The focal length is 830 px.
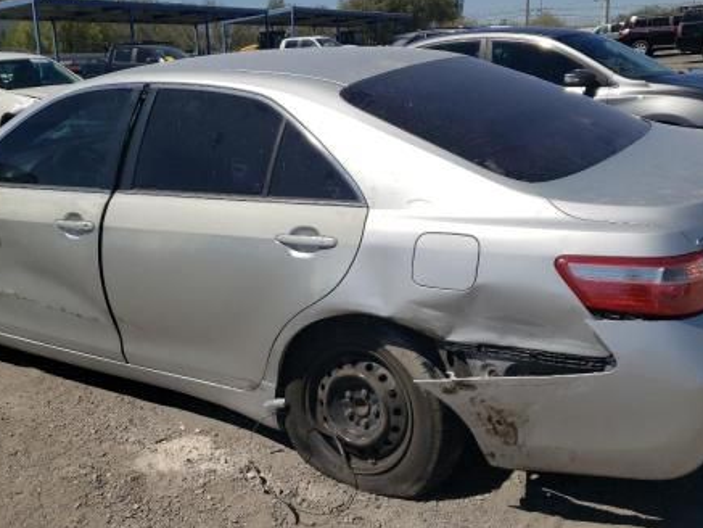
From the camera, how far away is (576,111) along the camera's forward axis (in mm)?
3642

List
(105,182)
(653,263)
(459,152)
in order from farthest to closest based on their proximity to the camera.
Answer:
1. (105,182)
2. (459,152)
3. (653,263)

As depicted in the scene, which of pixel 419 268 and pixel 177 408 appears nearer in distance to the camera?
pixel 419 268

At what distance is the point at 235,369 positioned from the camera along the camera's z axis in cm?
333

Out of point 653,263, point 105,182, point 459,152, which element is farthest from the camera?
point 105,182

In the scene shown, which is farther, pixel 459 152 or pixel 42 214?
pixel 42 214

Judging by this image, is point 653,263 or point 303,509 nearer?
point 653,263

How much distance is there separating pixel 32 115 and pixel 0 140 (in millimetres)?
229

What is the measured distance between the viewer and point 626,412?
8.36 feet

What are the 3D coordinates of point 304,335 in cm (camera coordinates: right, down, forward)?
(-18, 27, 312)

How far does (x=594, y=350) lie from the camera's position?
2.54 metres

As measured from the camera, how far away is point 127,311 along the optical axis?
11.7ft

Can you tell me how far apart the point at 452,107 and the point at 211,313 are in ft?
4.10

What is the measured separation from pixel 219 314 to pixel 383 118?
3.29 feet

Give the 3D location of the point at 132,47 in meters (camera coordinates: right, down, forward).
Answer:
(-6.45, -6.36, 24.38)

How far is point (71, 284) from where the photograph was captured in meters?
3.73

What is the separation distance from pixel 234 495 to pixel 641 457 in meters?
1.54

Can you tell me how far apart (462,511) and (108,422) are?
177 cm

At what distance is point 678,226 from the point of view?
2539mm

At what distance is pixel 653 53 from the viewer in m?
36.0

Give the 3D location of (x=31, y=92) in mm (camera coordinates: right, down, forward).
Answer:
(-4914, -2630, 12606)

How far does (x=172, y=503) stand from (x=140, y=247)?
1051 millimetres

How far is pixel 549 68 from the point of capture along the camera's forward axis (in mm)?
7733
